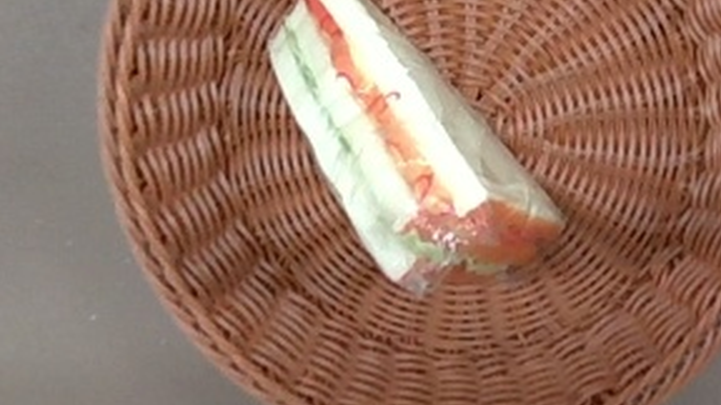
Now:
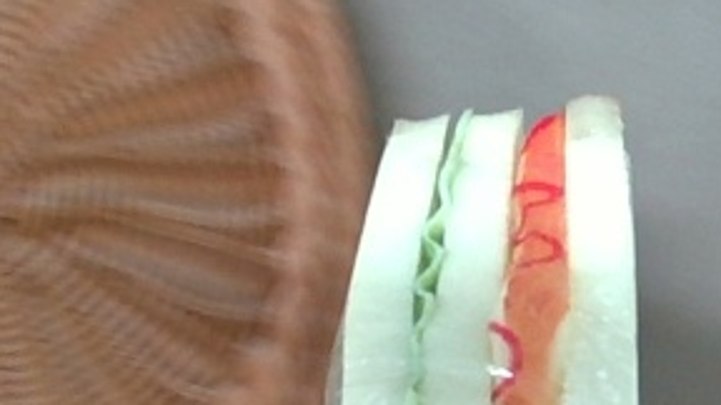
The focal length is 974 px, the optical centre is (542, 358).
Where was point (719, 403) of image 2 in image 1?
out of view
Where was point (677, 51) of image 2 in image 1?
out of view
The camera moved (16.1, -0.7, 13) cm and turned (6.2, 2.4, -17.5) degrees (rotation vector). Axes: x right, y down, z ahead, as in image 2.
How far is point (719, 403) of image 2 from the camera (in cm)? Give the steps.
Match in image 1: out of view, so can't triangulate
Estimated depth: about 33.0 cm
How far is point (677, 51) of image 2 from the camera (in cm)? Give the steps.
Match in image 1: out of view, so can't triangulate
Estimated depth: about 30.8 cm
